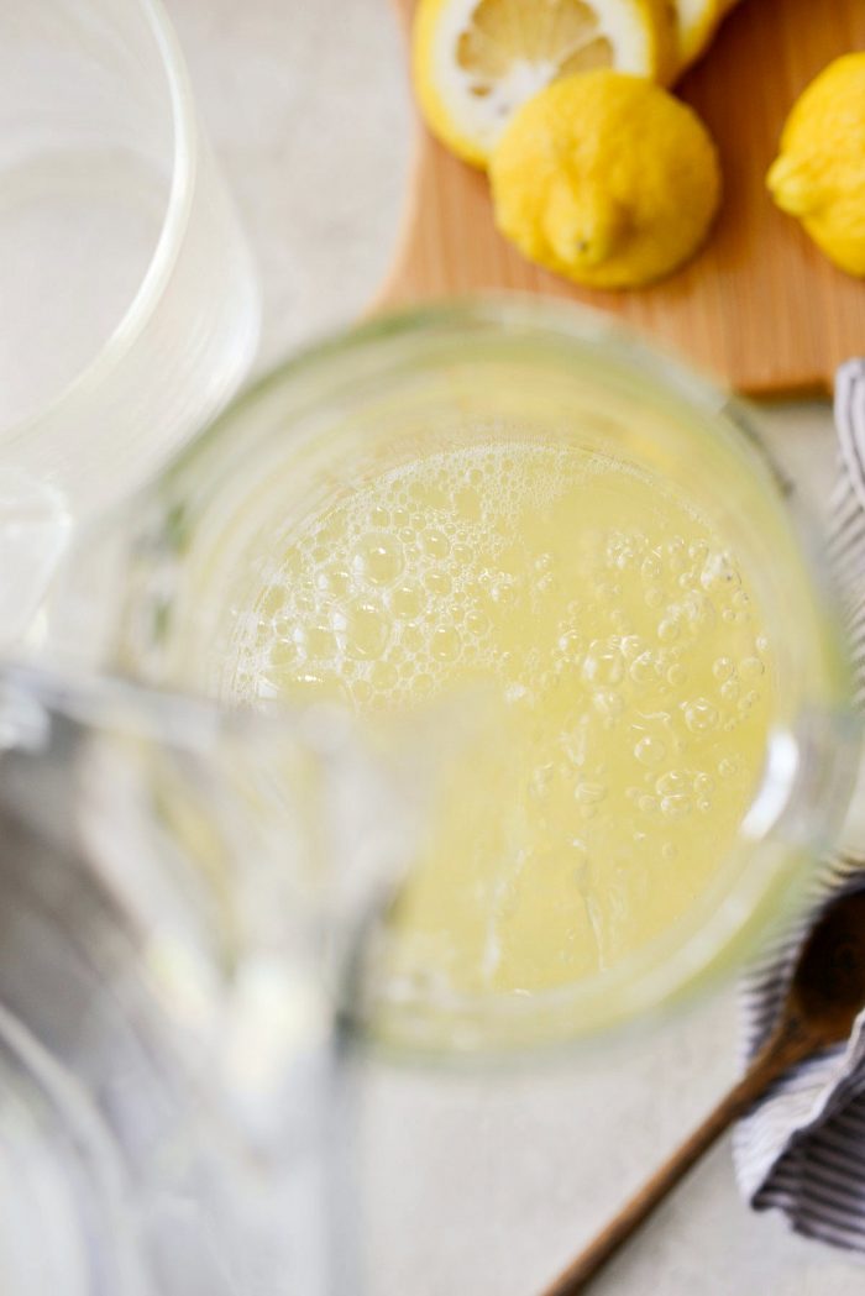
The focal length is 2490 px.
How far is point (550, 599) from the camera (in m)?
0.50
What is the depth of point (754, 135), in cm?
62.6
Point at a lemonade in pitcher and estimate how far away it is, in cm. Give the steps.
Location: (538, 619)
Endpoints: (314, 355), (739, 942)
Size in the image = sqrt((739 - 314)^2 + (942 - 355)^2) = 725 px
Physical size ≈ 14.1 cm
Distance from the camera = focal length * physical size / size in the image = 2490 * 14.1 / 725 = 48.4 cm
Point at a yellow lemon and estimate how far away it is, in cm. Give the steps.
Location: (604, 180)
Endpoints: (491, 164), (718, 195)
Size in the image = sqrt((718 - 491)^2 + (195 - 164)^2) = 229 px
Physical size ≈ 5.5 cm
Distance from the camera = focal length * physical size / size in the image = 2490 * 5.5 / 229 = 59.8 cm
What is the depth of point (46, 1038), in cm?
51.5
